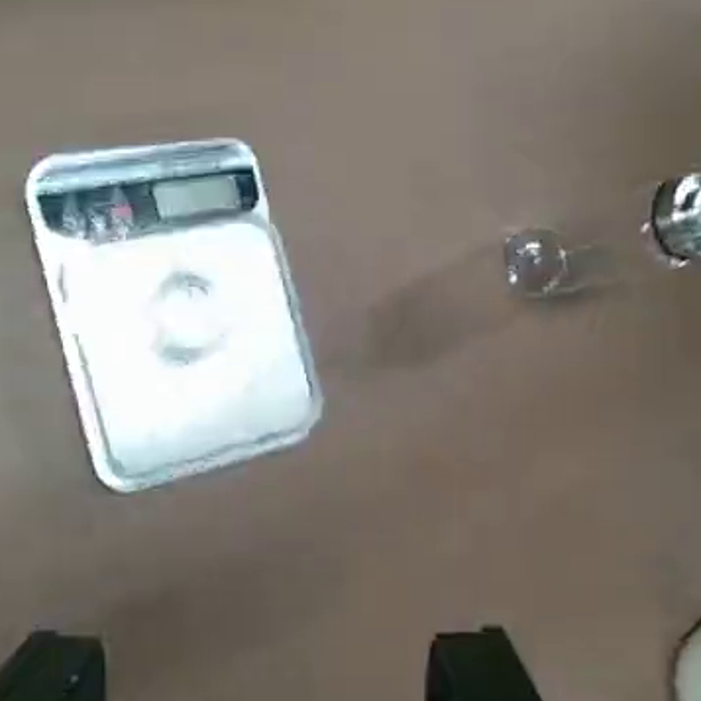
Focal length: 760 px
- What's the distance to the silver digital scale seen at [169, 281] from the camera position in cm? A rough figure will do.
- About 48 cm.
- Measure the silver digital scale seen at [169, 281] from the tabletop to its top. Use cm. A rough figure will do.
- Its top is 2 cm up.
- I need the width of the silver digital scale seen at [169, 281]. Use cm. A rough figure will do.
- About 15 cm, judging by the image.
